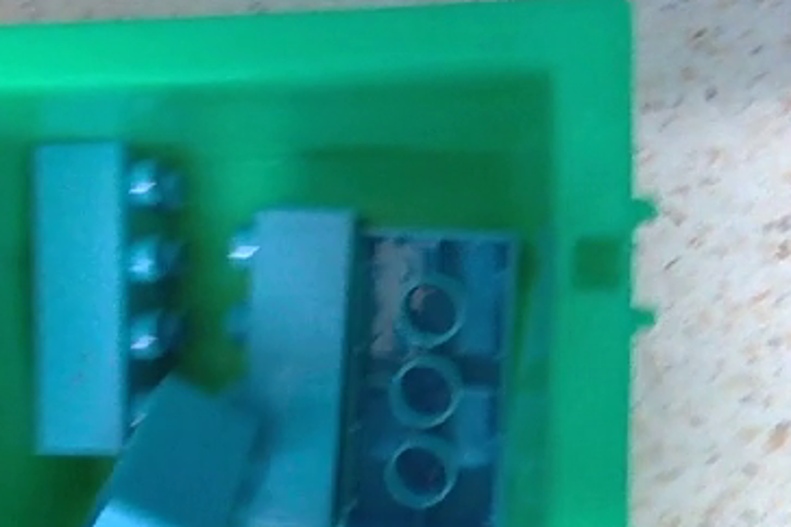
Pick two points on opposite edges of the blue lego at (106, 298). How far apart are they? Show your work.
True size ≈ 2.8 cm
Edge pixels: (35, 298), (168, 298)
Size in the image = 168 - 35 = 133 px
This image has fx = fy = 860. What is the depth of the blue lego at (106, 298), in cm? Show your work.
Distance = focal length · true size / size in the image = 860 · 2.8 / 133 = 18.1 cm
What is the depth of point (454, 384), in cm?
16.5
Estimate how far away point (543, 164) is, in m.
0.116
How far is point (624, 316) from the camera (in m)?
0.109
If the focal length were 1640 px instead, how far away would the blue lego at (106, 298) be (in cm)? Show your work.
Distance = focal length · true size / size in the image = 1640 · 2.8 / 133 = 34.5 cm
